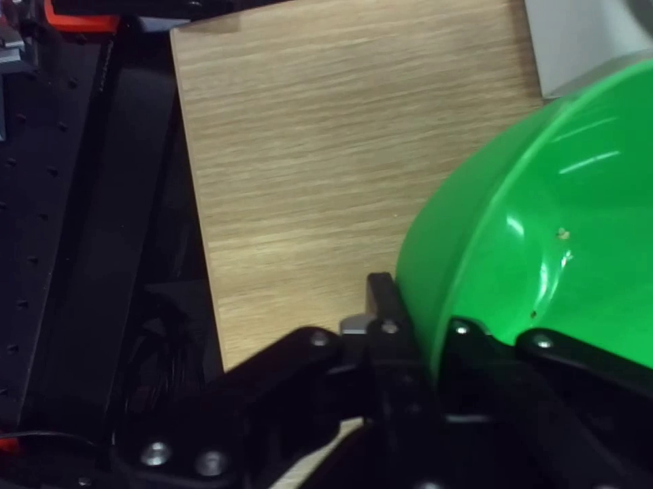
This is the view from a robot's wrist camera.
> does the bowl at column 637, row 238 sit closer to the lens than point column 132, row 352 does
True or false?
true
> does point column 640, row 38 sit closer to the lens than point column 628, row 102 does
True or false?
false
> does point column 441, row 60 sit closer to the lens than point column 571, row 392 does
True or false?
false
